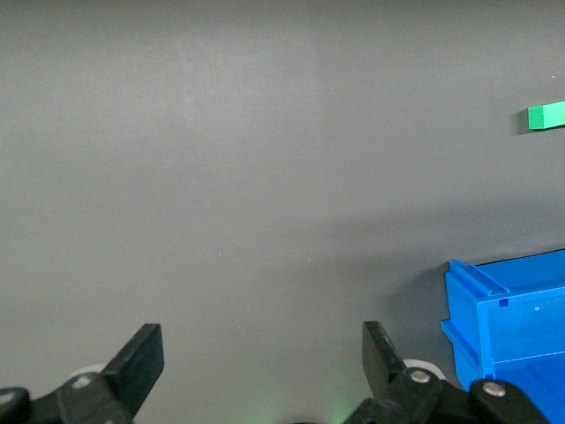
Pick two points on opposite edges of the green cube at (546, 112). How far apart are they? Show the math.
Real size ≈ 3.7 cm
Opposite edges: (545, 104), (549, 127)
Size in pixels = √((549 - 545)² + (127 - 104)²) = 23 px
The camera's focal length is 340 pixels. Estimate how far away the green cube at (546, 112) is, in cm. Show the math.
Depth = focal length · real size / size in pixels = 340 · 3.7 / 23 = 54.7 cm
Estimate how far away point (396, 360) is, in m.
0.116
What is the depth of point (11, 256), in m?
0.616
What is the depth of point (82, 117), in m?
0.559
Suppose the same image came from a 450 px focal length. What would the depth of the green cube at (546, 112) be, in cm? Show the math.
Depth = focal length · real size / size in pixels = 450 · 3.7 / 23 = 72.4 cm
